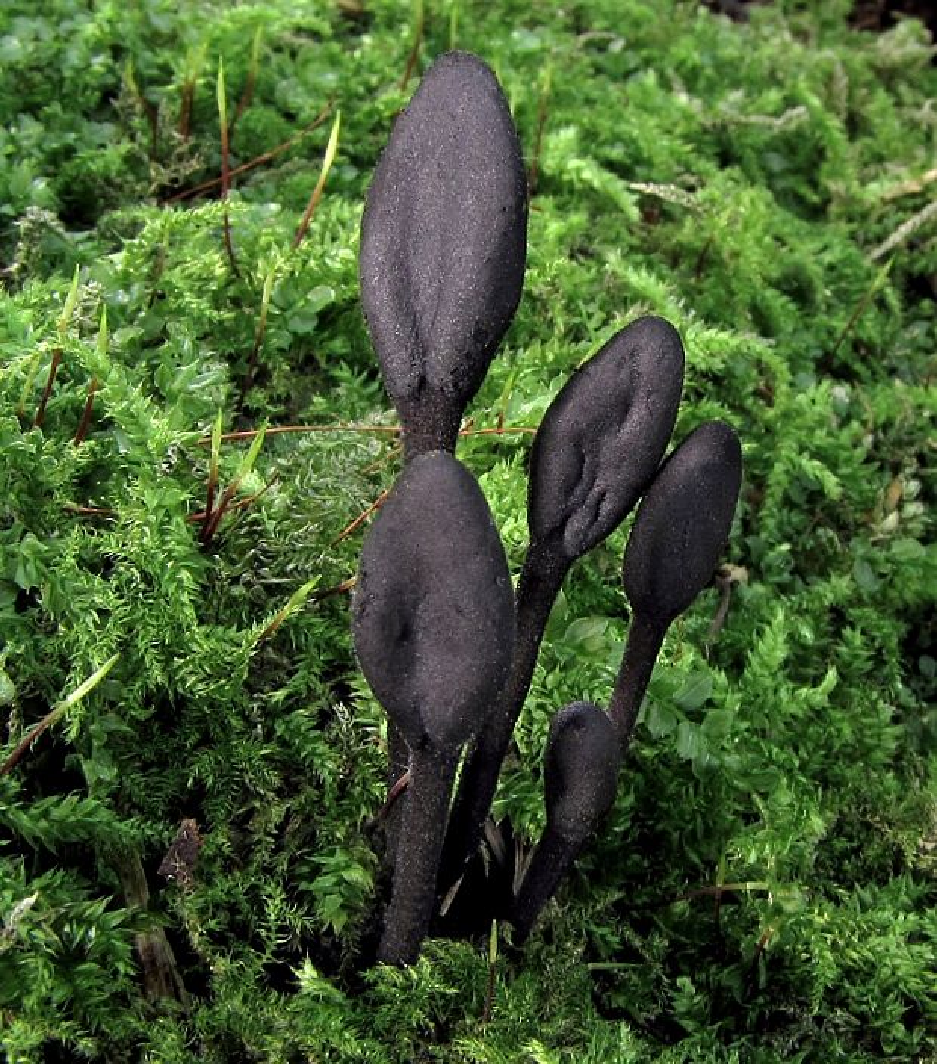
### Am I right that the grooved fungal cap at x=445, y=236 is closer to the camera than the spot at pixel x=204, y=871, or not? Yes or no?
Yes.

### Calculate the distance from the grooved fungal cap at x=445, y=236 to the spot at pixel x=470, y=555. Round it.
0.02 m.

### The spot at pixel x=470, y=555 is how far from the camera? Round it.
0.10 m.

### depth of the spot at pixel x=505, y=293
Round it.
0.11 m.

### The spot at pixel x=426, y=306 — depth? Round it.
0.11 m.

### how far between the spot at pixel x=204, y=871 and the spot at pixel x=426, y=306
Round it.
0.05 m.

